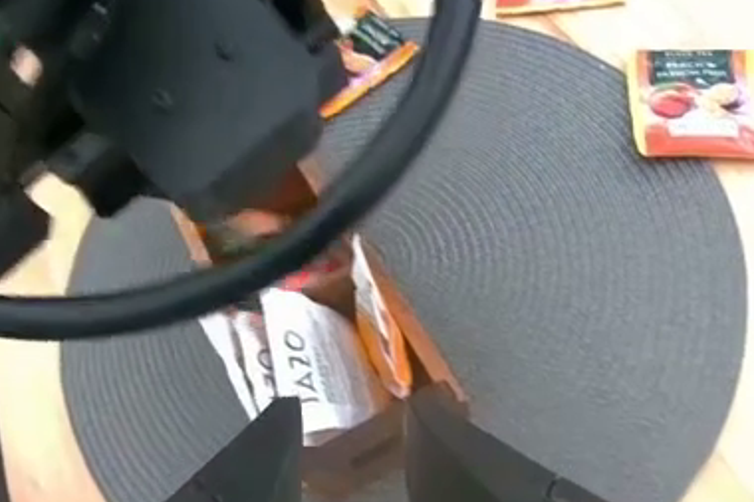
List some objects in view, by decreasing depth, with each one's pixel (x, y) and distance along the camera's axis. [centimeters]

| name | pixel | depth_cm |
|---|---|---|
| orange tea packet | [385, 344] | 27.4 |
| wooden box | [362, 455] | 27.1 |

